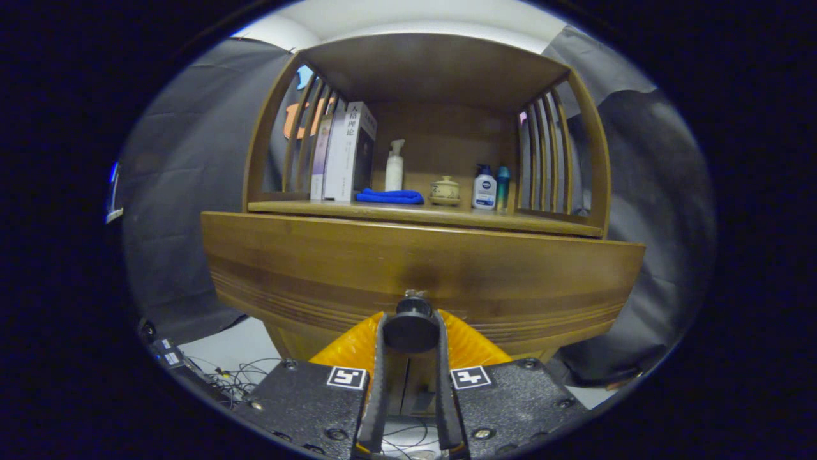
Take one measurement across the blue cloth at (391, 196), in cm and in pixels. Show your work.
Real span: about 13.8 cm
Opposite edges: (357, 194), (422, 198)
Span in the image = sqrt((422 - 357)^2 + (198 - 194)^2) = 65 px
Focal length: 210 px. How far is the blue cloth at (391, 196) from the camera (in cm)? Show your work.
Distance from the camera = focal length * real span / span in the image = 210 * 13.8 / 65 = 44.6 cm
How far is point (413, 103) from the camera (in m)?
0.504
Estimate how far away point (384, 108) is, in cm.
51.1
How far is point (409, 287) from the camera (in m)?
0.143
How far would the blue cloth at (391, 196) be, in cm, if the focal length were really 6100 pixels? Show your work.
Distance from the camera = focal length * real span / span in the image = 6100 * 13.8 / 65 = 1295.1 cm
